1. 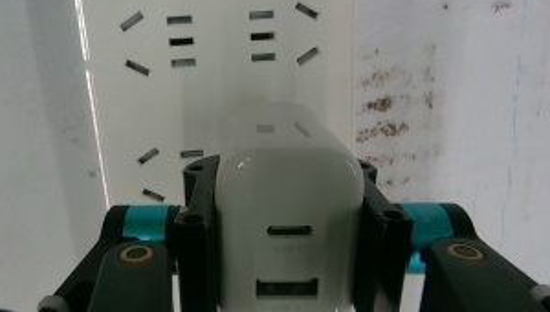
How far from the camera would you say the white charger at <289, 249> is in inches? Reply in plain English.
About 3.4 in from the camera.
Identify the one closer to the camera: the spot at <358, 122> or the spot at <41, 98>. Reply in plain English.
The spot at <41, 98>.
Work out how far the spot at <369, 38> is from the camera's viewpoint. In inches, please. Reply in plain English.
6.3 in or so.
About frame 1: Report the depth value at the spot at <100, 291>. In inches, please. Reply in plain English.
Looks like 2.3 in.
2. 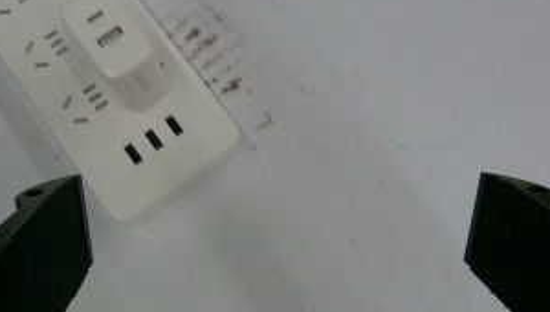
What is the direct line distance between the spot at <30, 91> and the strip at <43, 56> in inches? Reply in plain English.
roughly 0.9 in
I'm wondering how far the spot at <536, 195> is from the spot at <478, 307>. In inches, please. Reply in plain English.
The distance is about 7.8 in.
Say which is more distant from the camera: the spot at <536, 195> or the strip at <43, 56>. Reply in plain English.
The strip at <43, 56>.
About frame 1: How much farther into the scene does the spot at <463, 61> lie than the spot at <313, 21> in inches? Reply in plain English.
About 1.7 in further away.
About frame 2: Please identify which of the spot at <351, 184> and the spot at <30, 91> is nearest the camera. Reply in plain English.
The spot at <30, 91>, it seems.
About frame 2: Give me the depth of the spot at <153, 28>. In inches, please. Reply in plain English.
It's 9.2 in away.
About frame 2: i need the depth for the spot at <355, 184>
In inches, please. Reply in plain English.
About 10.1 in from the camera.
